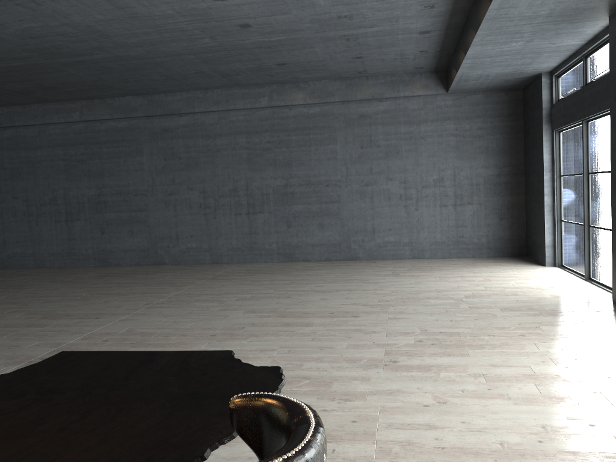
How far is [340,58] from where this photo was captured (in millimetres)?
10673

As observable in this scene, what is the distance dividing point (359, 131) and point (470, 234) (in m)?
3.57

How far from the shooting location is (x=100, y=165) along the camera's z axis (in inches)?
547

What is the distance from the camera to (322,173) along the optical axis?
12.9 metres

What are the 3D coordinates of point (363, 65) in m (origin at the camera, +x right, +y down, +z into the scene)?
(1.19, -3.41, 11.37)

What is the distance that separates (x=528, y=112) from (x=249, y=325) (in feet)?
26.8

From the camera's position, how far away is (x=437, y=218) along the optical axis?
12532 mm

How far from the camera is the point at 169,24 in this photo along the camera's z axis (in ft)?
26.7

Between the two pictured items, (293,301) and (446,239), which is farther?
(446,239)

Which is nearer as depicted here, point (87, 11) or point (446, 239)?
point (87, 11)

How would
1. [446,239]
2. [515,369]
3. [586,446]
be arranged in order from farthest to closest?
[446,239]
[515,369]
[586,446]

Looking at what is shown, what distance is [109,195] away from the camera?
1392cm

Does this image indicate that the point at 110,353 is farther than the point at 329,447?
No

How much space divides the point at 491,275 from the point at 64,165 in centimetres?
1097

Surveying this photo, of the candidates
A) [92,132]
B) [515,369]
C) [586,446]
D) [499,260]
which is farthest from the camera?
[92,132]

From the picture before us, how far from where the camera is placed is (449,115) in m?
12.3

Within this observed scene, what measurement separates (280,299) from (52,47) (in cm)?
574

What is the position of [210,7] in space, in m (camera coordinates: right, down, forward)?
(-1.36, -3.06, 7.49)

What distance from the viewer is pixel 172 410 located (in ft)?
6.13

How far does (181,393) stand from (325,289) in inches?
286

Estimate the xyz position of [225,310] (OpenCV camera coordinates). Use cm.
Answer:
(-122, 126, 788)

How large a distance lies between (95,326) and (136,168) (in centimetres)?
724

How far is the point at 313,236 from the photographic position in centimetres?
1307
